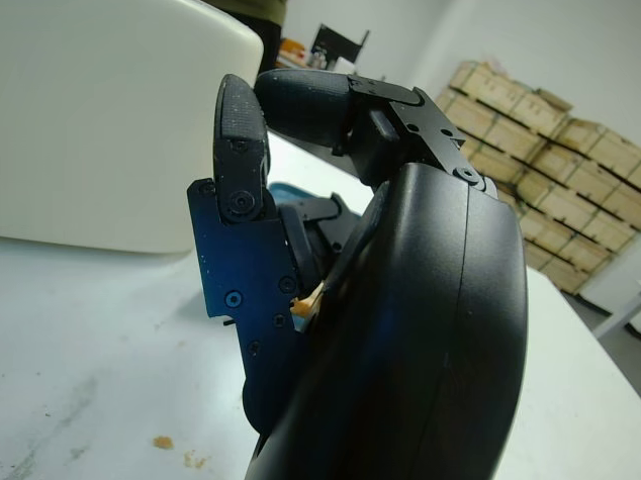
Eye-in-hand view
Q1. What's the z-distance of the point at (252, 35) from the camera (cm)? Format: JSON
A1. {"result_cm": 16.4}

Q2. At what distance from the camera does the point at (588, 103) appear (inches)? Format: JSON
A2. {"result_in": 92.4}

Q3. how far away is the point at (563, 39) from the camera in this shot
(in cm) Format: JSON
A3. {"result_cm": 224.7}

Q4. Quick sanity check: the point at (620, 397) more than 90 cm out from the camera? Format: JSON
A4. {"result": false}

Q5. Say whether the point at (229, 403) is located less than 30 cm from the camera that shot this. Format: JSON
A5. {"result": true}

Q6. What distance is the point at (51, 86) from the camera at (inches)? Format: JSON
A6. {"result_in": 5.3}

